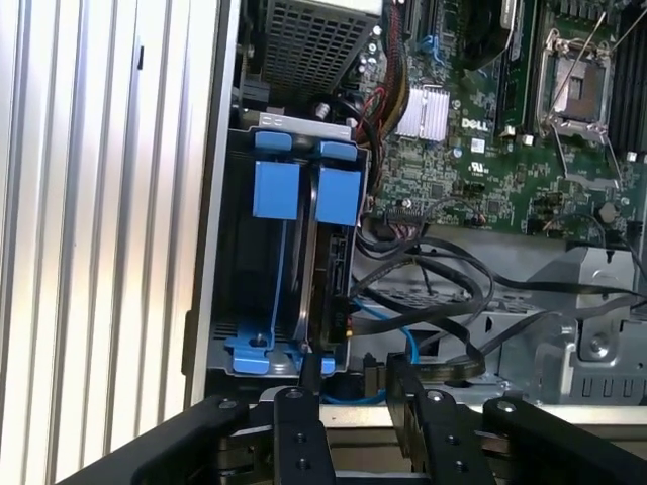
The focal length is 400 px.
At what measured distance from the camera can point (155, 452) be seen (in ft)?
0.287

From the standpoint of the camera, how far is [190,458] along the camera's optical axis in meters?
0.095

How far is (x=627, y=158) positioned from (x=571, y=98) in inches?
3.15

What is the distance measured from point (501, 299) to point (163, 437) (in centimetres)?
33.2

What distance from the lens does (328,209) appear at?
19.1cm

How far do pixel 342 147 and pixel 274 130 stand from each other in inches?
1.28

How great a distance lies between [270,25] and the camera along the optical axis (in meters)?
0.201

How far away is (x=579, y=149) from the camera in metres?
0.379

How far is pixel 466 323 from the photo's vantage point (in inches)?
10.66

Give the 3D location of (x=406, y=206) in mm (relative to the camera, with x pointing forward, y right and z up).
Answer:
(337, 71, 35)

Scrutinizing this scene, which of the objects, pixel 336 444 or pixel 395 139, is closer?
pixel 336 444

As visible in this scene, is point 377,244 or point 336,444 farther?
point 377,244

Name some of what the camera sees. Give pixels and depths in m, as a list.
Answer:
- green motherboard [485,130]: 0.357 m
- disk [336,202]: 0.192 m

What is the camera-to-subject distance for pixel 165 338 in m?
0.331

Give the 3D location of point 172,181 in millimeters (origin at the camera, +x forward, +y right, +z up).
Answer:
(330, -124, 55)

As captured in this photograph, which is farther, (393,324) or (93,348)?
(93,348)

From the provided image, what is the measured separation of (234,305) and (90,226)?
130 mm

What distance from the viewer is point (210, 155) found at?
16.8 cm
